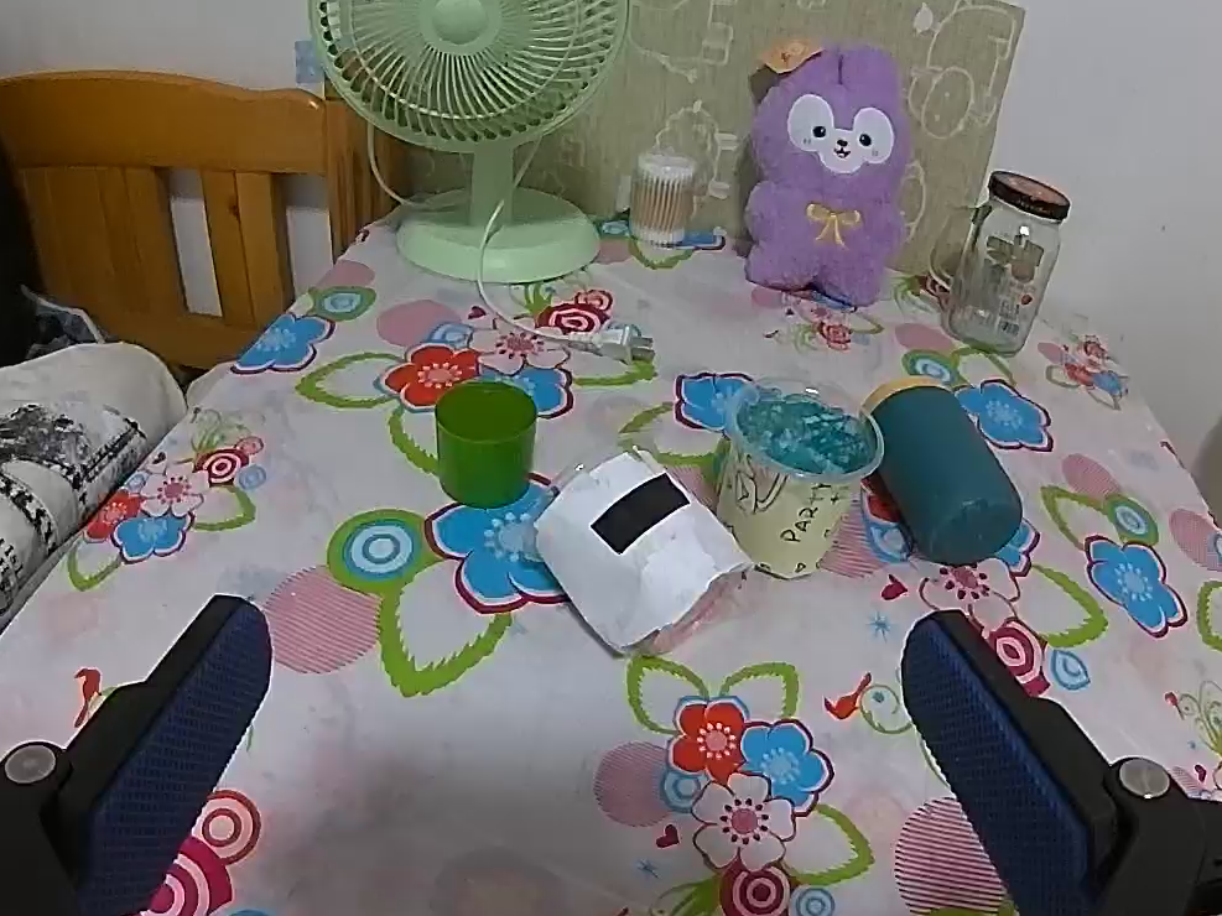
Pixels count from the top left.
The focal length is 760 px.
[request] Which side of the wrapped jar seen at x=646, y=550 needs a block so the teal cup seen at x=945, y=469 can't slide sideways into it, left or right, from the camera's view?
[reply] right
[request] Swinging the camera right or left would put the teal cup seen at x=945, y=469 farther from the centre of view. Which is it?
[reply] left
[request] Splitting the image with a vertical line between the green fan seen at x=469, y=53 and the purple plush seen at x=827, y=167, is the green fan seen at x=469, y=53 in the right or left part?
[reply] left
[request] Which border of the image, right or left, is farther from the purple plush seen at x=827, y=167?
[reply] left
